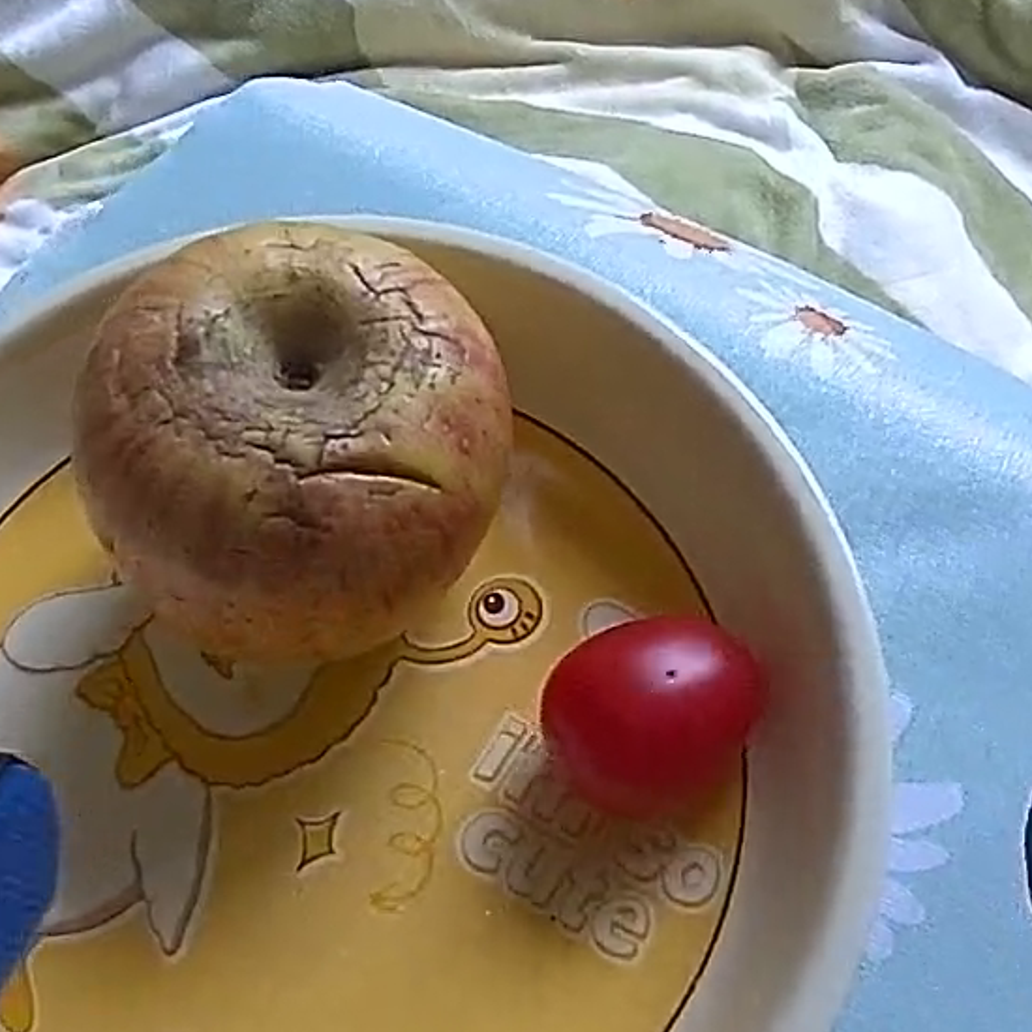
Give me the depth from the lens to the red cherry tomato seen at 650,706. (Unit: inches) 7 inches
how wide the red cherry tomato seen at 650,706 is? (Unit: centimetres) 3 centimetres
